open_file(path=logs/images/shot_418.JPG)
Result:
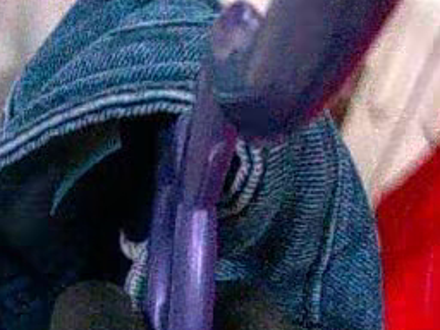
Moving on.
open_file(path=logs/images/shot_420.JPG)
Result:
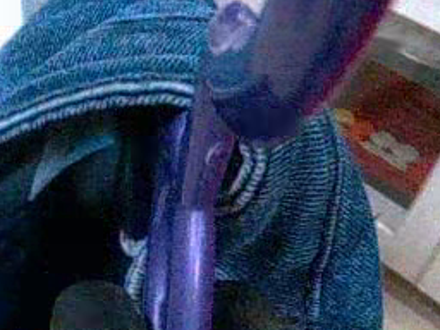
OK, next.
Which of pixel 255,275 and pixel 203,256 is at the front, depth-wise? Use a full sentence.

Of the two, pixel 255,275 and pixel 203,256, the one nearest the camera is pixel 203,256.

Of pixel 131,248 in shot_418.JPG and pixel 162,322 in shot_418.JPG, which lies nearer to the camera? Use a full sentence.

Measured from the camera, the closer of pixel 131,248 in shot_418.JPG and pixel 162,322 in shot_418.JPG is pixel 162,322 in shot_418.JPG.

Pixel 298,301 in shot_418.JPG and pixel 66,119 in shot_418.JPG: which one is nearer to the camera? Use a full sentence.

The nearer to the camera, of pixel 298,301 in shot_418.JPG and pixel 66,119 in shot_418.JPG, is pixel 66,119 in shot_418.JPG.

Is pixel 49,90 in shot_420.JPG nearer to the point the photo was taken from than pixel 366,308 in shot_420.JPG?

Yes.

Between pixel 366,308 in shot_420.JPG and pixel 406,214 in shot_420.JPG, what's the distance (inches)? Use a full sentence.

A string stretched from pixel 366,308 in shot_420.JPG to pixel 406,214 in shot_420.JPG would measure 39.1 inches.

